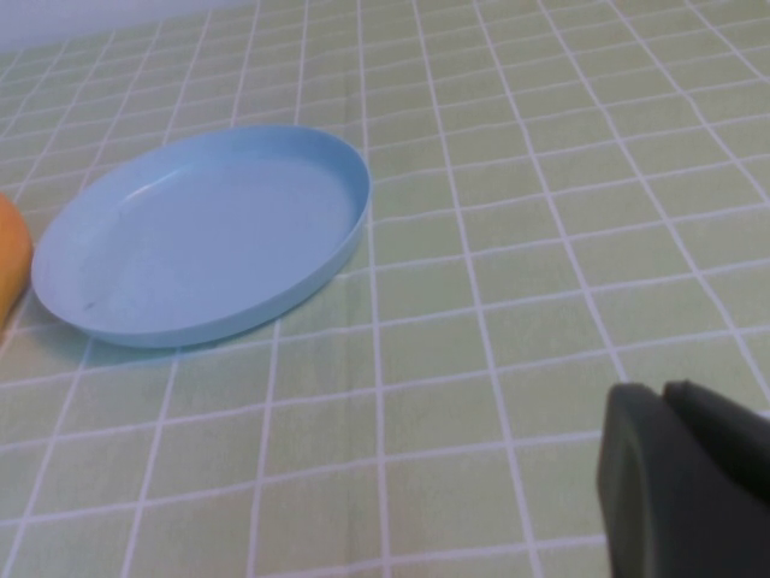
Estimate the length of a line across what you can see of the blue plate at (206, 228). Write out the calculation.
Actual span ≈ 18.0 cm
Opposite edges: (35, 293), (370, 186)
Span in pixels = √((370 − 35)² + (293 − 186)²) = 352 px
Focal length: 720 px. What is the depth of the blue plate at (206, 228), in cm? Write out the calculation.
Distance = focal length × actual span ÷ span in pixels = 720 × 18.0 ÷ 352 = 36.8 cm
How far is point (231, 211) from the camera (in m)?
0.416
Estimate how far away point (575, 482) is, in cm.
26.0
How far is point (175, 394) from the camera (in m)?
0.315
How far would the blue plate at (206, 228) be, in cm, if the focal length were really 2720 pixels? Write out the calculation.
Distance = focal length × actual span ÷ span in pixels = 2720 × 18.0 ÷ 352 = 139.1 cm
